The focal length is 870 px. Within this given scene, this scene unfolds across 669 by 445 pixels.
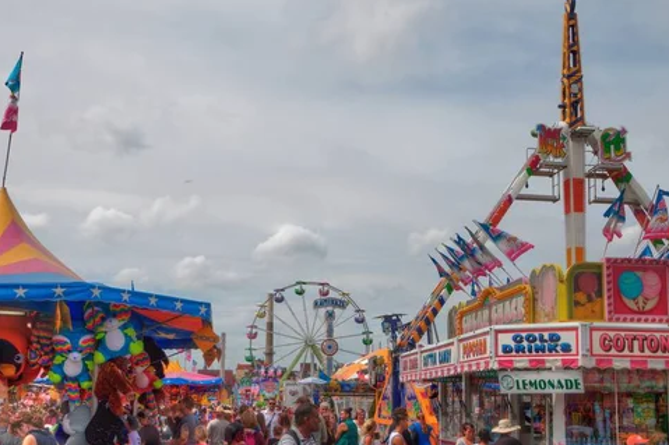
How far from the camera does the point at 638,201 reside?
20052mm

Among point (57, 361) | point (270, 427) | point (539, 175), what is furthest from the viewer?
point (539, 175)

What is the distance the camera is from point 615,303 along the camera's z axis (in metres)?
12.0

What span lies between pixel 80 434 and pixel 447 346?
665 centimetres

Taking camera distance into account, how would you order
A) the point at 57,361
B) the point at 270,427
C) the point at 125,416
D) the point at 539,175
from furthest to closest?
the point at 539,175 > the point at 270,427 > the point at 125,416 > the point at 57,361

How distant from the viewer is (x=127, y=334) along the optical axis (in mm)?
10495

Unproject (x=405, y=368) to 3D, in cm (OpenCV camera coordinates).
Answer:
(152, 313, 1837)

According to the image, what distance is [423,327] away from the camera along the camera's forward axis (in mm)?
21869

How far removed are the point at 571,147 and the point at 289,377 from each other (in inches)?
1339

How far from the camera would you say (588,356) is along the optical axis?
11.0 meters

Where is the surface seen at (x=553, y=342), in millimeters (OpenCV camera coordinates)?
(2863, 1568, 11257)

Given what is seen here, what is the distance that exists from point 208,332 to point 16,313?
265 cm

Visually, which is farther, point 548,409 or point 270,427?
point 270,427

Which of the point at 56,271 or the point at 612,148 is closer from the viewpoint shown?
the point at 56,271

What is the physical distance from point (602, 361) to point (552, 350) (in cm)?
64

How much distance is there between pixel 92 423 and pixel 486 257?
907 cm

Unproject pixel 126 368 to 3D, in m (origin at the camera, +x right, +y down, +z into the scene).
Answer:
(-2.73, 1.93, 11.34)

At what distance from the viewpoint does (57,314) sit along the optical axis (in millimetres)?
9849

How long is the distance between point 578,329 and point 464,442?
8.16ft

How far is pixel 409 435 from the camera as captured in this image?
10.6 m

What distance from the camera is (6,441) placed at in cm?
1023

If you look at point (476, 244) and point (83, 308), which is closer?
point (83, 308)

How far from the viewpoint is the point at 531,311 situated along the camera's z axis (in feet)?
41.4
